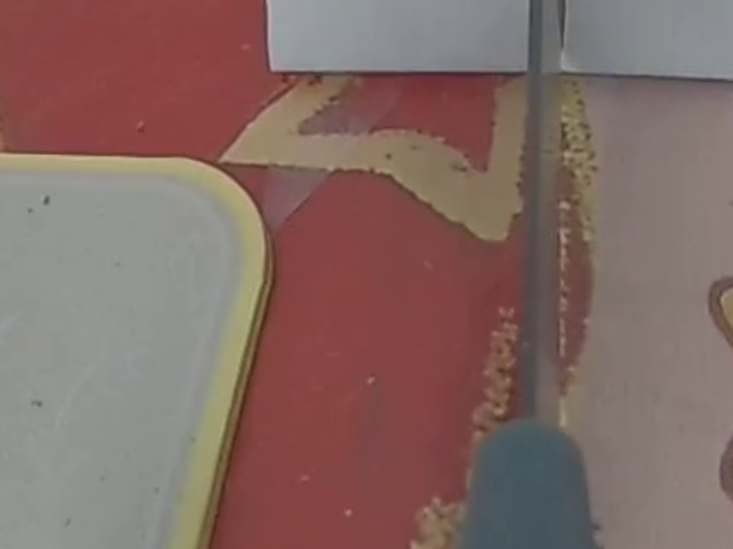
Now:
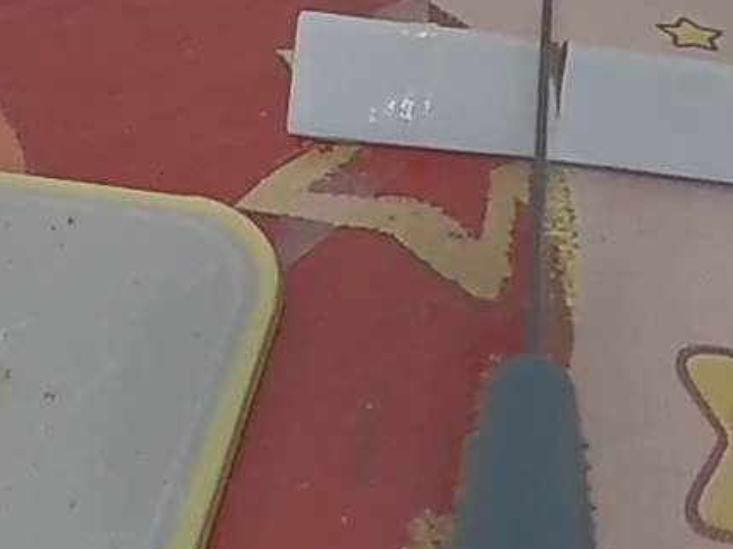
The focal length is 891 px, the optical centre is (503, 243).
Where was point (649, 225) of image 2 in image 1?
[674, 135]
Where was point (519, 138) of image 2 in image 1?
[521, 56]
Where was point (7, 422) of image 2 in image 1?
out of view
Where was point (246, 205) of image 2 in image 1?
[229, 159]
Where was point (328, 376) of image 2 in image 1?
[325, 350]
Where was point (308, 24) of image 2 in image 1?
out of view
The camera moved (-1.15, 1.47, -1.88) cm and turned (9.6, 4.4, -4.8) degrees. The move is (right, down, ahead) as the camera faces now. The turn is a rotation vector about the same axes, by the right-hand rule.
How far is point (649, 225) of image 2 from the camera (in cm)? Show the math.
In image 1: (674, 135)
Lens distortion: small
Corrected for the turn = (674, 135) rotated by (-9.6, -4.4, 4.8) degrees = (605, 297)
Shift in y = 297 - 225 = 72 px
Pixels from centre = 297 - 243 = 54 px
Depth = (focal length · move down - pixels from centre · move ahead) / shift = (891 · 1.47 - 54 · (-1.88)) / 72 = (1309.77 - (-101.52)) / 72 = 1411.29 / 72 = 19.6 cm
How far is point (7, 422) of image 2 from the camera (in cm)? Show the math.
In image 1: out of view, so can't triangulate
Depth by eye ≈ 13.7 cm
